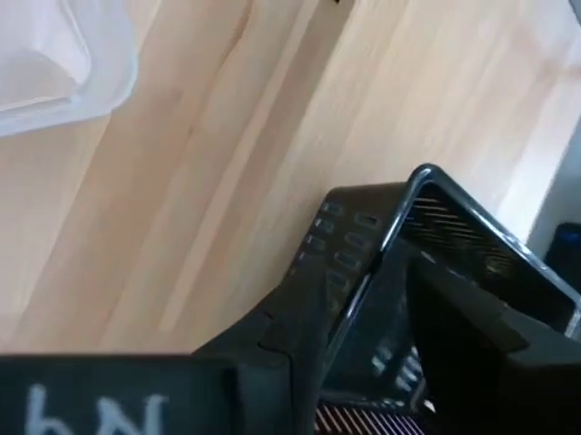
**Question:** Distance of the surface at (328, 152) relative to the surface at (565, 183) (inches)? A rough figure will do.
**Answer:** Somewhere around 85in.

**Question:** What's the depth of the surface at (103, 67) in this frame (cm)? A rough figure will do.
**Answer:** Roughly 24cm.

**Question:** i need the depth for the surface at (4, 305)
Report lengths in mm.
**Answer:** I'd estimate 245mm.

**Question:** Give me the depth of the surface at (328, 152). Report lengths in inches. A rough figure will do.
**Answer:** Depth: 6in.

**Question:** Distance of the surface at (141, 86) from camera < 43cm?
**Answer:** yes

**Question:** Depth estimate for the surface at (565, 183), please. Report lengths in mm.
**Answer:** Approximately 1838mm.

